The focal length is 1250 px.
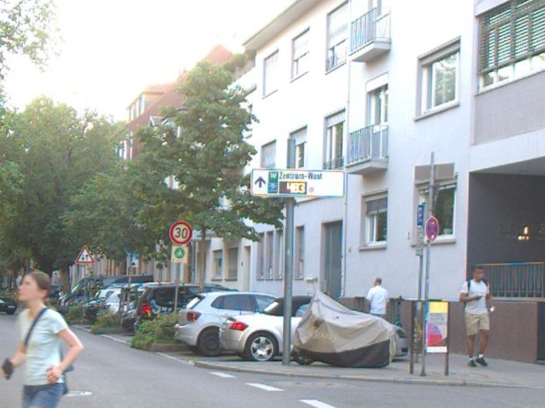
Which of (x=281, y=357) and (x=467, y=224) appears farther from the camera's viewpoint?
(x=467, y=224)

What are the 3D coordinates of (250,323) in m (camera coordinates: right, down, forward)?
(-0.46, 2.36, 26.01)

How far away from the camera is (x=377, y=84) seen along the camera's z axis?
118 feet

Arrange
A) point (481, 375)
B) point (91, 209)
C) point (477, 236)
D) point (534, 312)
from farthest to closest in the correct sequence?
point (91, 209)
point (477, 236)
point (534, 312)
point (481, 375)

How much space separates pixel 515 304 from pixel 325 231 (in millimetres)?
14399

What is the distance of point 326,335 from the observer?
23.9 metres

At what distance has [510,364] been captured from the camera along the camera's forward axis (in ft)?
81.7

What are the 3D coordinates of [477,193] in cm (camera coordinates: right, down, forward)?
(465, -20, 2957)

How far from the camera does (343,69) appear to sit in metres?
39.6

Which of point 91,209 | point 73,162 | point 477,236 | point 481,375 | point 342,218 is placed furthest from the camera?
point 73,162

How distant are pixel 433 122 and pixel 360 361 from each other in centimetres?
937

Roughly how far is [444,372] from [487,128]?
7.92 meters

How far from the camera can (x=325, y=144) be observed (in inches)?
1616

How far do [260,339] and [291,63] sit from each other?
20725 millimetres

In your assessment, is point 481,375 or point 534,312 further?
point 534,312

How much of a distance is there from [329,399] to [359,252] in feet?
67.6

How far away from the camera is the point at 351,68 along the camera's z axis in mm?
38458

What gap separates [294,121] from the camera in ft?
146

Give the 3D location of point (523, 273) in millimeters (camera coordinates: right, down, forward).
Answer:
(5211, 1418, 27019)

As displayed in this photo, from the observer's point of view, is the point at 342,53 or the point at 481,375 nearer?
the point at 481,375

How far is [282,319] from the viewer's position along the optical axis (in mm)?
26133

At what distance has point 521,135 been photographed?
88.9ft

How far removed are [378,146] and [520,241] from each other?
7424mm
